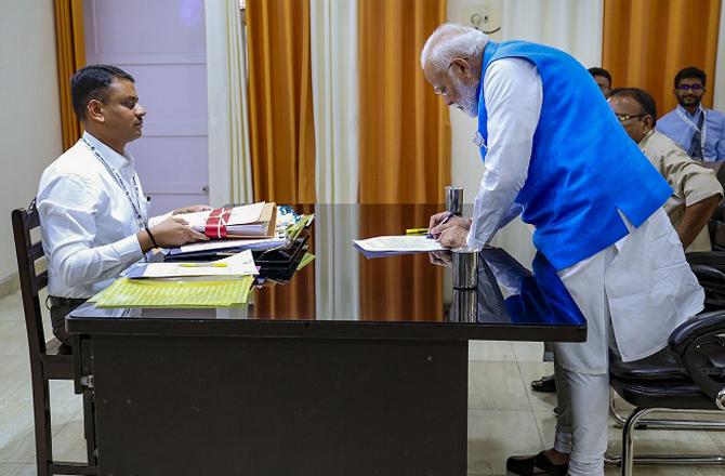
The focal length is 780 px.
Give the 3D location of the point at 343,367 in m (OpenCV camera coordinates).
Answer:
(-0.04, 0.24, 1.45)

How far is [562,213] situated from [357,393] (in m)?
0.70

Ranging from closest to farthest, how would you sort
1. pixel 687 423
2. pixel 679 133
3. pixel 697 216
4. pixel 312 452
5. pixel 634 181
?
pixel 312 452 < pixel 634 181 < pixel 687 423 < pixel 697 216 < pixel 679 133

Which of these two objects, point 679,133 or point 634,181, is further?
point 679,133

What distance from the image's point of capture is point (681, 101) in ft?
14.3

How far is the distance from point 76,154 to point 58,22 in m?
3.09

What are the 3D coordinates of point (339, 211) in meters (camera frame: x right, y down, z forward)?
(-0.09, -0.10, 2.88)

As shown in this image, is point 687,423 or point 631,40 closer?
point 687,423

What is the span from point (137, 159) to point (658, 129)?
128 inches

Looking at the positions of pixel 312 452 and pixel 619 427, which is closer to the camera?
pixel 312 452

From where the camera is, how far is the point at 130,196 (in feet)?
7.67

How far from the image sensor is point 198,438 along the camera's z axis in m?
1.48

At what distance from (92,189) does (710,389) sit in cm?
162

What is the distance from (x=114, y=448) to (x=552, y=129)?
3.87ft

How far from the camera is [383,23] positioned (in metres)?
4.67

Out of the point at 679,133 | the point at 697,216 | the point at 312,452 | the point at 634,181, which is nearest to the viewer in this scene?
the point at 312,452

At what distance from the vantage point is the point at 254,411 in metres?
1.47

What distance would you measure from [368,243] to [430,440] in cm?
77

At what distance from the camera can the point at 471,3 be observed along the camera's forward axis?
4645 mm

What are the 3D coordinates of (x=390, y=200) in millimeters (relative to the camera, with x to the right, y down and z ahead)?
(168, -228, 4777)

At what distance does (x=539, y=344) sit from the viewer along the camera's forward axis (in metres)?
3.57

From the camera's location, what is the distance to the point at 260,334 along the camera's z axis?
1410mm

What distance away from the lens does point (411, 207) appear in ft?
9.84
